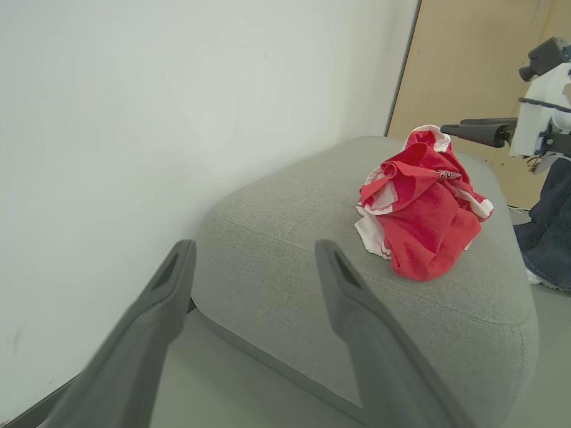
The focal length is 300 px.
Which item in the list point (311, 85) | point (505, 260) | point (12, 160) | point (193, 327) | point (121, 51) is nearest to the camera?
point (12, 160)

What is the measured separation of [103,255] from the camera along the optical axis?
48.1 cm

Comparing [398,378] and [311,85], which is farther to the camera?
[311,85]

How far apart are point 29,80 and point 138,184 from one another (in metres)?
0.22

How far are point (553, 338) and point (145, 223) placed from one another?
3.621 ft

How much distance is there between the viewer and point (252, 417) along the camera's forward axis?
0.55 metres

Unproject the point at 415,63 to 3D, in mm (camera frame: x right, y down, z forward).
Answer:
(703, -817, 1644)

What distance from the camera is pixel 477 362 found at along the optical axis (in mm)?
379

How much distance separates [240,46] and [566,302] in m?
1.27

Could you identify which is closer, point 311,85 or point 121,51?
point 121,51

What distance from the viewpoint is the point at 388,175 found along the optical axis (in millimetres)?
444

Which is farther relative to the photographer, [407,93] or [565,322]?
[407,93]

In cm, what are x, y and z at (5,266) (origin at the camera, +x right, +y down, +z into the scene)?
(-36.5, 7.0, 35.7)

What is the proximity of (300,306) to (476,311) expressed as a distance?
0.23m

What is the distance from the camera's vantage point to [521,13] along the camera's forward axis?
1.40m

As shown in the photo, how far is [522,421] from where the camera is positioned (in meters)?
0.63

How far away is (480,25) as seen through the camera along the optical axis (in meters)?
1.47

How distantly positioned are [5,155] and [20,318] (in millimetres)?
238

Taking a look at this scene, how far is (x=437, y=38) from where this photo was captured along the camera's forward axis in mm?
1563

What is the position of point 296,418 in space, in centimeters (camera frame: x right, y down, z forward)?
(2.1, 37.7, 56.1)

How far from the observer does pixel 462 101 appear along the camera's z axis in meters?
1.63

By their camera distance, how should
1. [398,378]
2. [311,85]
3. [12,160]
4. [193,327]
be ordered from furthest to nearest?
1. [311,85]
2. [193,327]
3. [12,160]
4. [398,378]

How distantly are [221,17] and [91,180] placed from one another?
0.36 m
